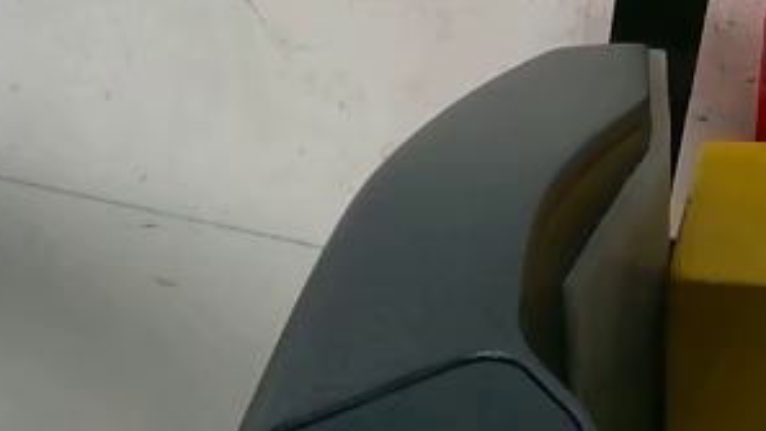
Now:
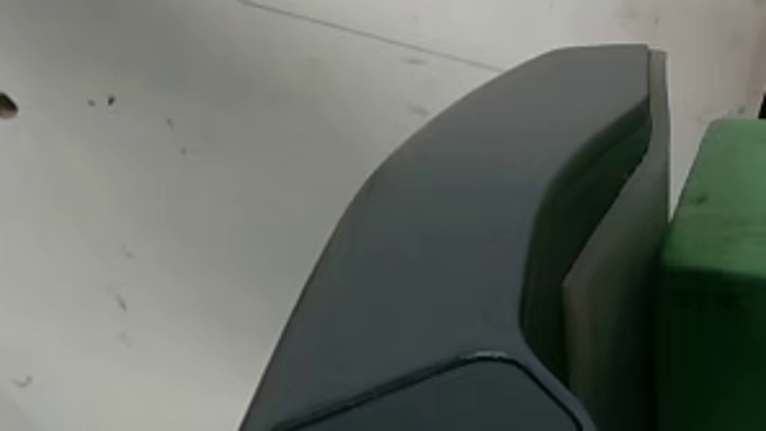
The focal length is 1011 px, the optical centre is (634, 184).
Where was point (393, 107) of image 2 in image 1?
[137, 279]
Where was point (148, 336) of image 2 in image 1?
out of view
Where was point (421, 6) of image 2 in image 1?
[147, 160]
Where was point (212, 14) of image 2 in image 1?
out of view
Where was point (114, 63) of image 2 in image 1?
out of view
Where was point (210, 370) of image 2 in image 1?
out of view
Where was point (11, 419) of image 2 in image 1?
out of view
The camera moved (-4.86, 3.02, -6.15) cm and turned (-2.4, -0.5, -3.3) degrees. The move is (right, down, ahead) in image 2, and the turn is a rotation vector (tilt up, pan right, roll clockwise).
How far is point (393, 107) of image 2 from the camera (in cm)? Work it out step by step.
In image 1: (137, 279)
Lens distortion: small
With the camera's turn undone = (137, 279) rotated by (2.4, 0.5, 3.3) degrees = (146, 208)
Shift in x = 146 - 393 = -247 px
Pixels from centre = 146 - 634 = -488 px
Depth = (focal length * move right - pixels from centre * move ahead) / shift = (1011 * (-4.86) - (-488) * (-6.15)) / (-247) = (-4913.46 - 3001.2) / (-247) = -7914.66 / (-247) = 32.0 cm
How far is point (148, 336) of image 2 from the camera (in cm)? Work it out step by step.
In image 1: out of view, so can't triangulate
Depth: about 38.8 cm
